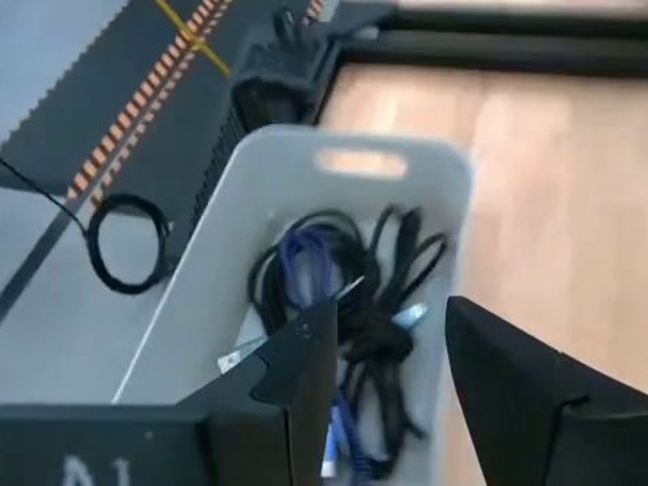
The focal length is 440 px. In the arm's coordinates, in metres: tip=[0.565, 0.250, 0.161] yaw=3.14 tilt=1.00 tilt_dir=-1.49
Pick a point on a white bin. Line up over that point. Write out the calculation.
White bin: at (362, 149)
Going straight down, the gripper lands at: (410, 456)
Gap right in the image: about -0.013 m
Gap up in the image: about 0.153 m
Image right, in the arm's axes = (cos(yaw), sin(yaw)) = (cos(3.14), sin(3.14)) = (-1.000, 0.002)
Image up, in the arm's axes = (-sin(yaw), cos(yaw)) = (-0.002, -1.000)
Move = gap right * image right + gap up * image up = -0.013 * (-1.000, 0.002) + 0.153 * (-0.002, -1.000) = (0.013, -0.153) m
New position = tip + move = (0.565, 0.250) + (0.013, -0.153) = (0.578, 0.097) m
Length of the move = sqrt(0.013^2 + (-0.153)^2) = 0.154 m
Lined up to begin with (within 0.02 m)? 0.154 >= 0.02, so no
